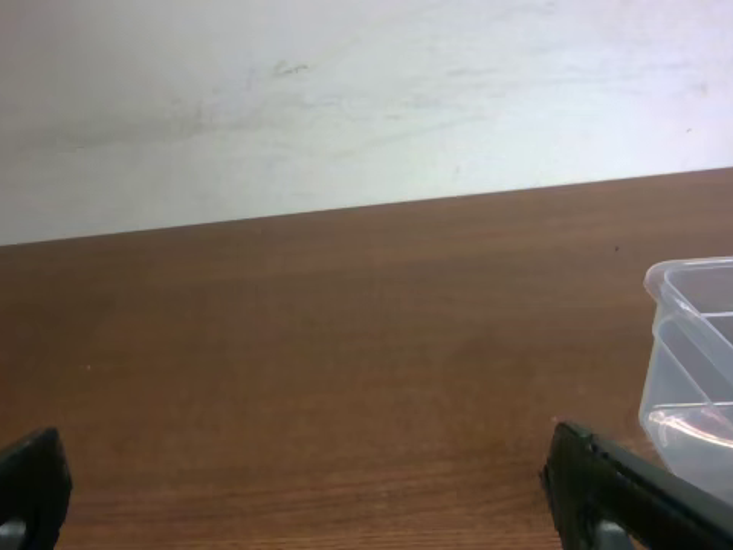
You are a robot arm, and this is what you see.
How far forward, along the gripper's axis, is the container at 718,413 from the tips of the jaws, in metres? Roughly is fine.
0.09 metres

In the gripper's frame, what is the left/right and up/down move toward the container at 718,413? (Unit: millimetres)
right by 169 millimetres / down by 68 millimetres

